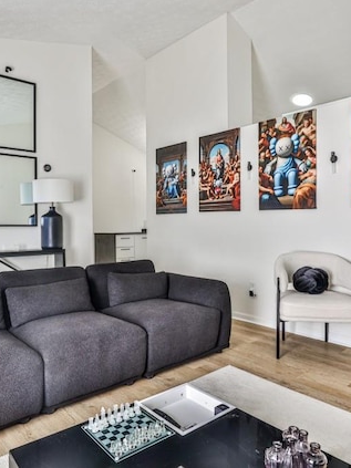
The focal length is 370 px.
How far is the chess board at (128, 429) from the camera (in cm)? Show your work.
Edges: (82, 426), (175, 433)
Real size ≈ 35.7 cm
Size in the image = √((175 − 82)² + (433 − 426)²) = 93 px
Depth = focal length × real size / size in the image = 370 × 35.7 / 93 = 142.0 cm
